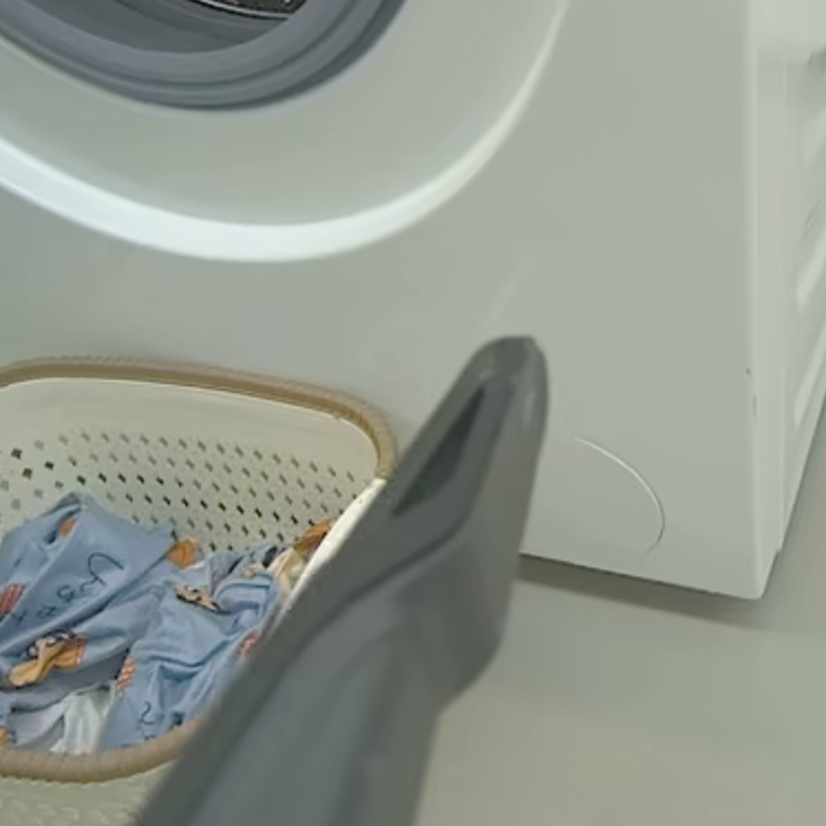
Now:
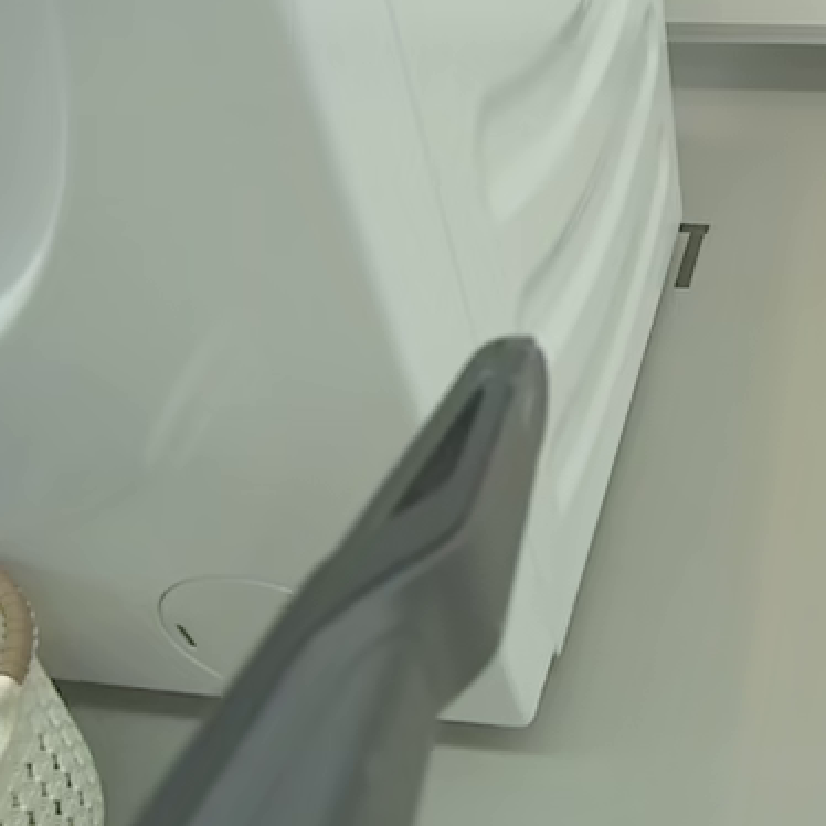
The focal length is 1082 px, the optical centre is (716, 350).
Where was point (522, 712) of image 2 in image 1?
[754, 589]
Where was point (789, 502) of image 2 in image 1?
out of view
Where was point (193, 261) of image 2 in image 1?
[611, 157]
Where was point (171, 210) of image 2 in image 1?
[608, 115]
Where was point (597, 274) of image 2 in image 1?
out of view
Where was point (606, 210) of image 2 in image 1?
out of view
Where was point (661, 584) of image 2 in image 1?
out of view
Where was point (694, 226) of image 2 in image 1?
out of view
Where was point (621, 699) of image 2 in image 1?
out of view
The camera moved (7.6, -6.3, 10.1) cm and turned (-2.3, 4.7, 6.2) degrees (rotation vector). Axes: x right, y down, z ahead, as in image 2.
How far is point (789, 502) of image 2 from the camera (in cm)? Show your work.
Same point in image 1: out of view, so can't triangulate
Depth ≈ 64.7 cm
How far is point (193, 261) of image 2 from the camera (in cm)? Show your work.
Same point in image 1: (611, 157)
Lens distortion: small
Without the rotation = (611, 157) rotated by (2.3, -4.7, -6.2) degrees = (496, 127)
Parallax in x = 496 − 193 = 303 px
Pixels from centre = 496 − 716 = -220 px
Depth = (focal length × move right − pixels from centre × move ahead) ÷ parallax = (1082 × 7.6 − (-220) × 10.1) ÷ 303 = (8223.2 − (-2222)) ÷ 303 = 10445.2 ÷ 303 = 34.5 cm
